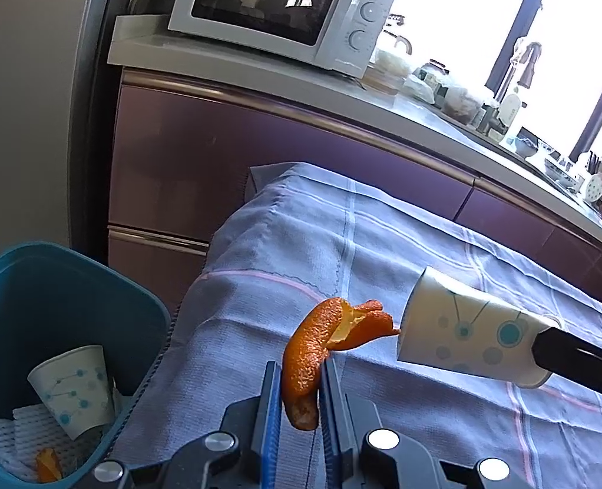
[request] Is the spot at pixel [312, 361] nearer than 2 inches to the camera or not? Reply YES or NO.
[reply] NO
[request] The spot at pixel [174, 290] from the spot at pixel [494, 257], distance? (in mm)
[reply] approximately 635 millimeters
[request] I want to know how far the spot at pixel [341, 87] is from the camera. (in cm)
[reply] approximately 63.6 centimeters
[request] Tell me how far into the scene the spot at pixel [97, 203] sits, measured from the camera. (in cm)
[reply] approximately 66.2 centimeters
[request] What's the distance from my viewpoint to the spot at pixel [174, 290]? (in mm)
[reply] approximately 766 millimeters
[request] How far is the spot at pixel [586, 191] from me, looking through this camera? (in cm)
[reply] approximately 133.8 centimeters
